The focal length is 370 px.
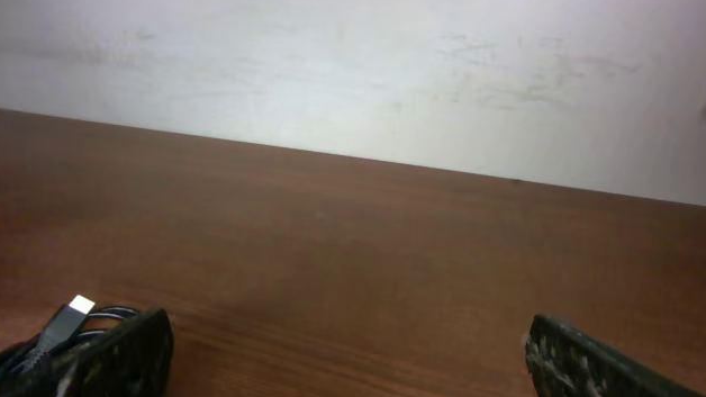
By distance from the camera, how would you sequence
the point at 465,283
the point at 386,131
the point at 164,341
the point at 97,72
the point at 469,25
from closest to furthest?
the point at 164,341, the point at 465,283, the point at 469,25, the point at 386,131, the point at 97,72

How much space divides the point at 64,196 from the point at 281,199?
0.937ft

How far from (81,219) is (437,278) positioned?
0.422 meters

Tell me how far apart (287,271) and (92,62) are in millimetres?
621

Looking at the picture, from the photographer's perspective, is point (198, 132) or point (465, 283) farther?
point (198, 132)

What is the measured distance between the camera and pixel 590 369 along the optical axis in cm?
7.0

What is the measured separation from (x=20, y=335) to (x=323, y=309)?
0.243 metres

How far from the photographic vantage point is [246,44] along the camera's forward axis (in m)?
0.600

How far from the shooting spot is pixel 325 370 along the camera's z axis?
0.277 metres

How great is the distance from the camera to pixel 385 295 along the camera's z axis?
0.351 meters

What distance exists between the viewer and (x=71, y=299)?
0.324m

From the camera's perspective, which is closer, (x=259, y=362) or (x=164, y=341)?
(x=164, y=341)

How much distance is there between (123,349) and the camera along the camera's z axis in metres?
0.075

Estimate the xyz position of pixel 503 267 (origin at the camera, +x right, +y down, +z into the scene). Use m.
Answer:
(0.165, 0.075, 0.400)

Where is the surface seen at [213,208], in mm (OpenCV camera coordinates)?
(-182, 13, 474)

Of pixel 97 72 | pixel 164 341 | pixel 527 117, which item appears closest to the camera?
pixel 164 341

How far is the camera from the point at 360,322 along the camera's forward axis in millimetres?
321

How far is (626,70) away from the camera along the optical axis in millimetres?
493

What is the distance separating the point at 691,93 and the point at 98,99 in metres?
0.994

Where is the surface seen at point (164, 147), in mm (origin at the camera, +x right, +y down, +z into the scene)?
(-331, -89, 638)

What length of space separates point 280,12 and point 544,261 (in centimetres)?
51.2

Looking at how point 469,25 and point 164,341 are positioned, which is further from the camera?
point 469,25

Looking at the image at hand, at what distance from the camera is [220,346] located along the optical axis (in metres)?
0.290
